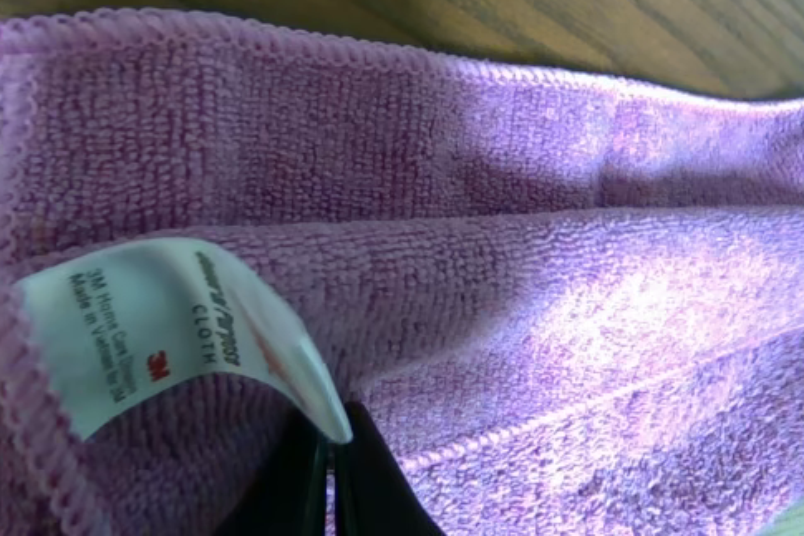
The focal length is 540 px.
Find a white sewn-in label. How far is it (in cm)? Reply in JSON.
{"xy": [153, 312], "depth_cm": 7.4}
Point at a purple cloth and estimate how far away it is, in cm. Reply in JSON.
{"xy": [547, 239], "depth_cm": 10.5}
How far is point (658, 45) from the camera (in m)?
0.14
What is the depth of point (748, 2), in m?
0.16
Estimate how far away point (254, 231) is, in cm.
8.3
